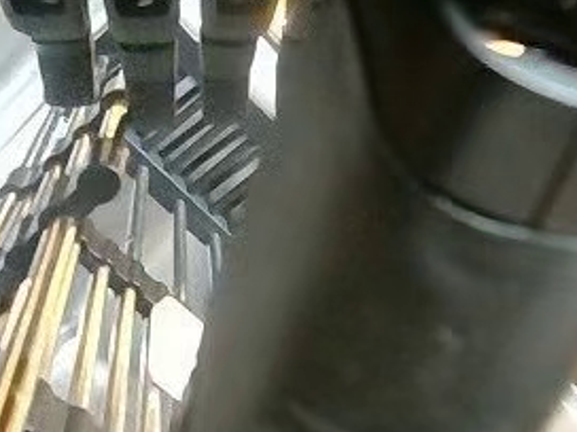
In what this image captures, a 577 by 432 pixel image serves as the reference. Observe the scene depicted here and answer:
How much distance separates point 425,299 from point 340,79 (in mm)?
20

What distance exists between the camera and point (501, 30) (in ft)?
0.192

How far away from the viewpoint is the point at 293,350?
2.47 inches

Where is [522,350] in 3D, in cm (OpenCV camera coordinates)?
(1.9, 1.1, 5.8)

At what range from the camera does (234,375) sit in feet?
0.227

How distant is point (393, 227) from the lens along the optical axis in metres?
0.053

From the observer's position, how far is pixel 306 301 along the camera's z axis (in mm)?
60

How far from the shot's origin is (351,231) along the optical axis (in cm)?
5.6

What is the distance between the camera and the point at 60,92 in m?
0.128

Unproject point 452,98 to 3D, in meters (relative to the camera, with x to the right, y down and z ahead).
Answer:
(0.012, -0.009, 0.050)

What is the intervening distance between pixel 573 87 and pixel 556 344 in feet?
0.074

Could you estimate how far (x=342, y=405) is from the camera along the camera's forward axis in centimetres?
6.3

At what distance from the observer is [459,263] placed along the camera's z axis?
0.174ft

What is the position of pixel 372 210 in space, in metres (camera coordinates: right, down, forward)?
(0.007, 0.000, 0.054)
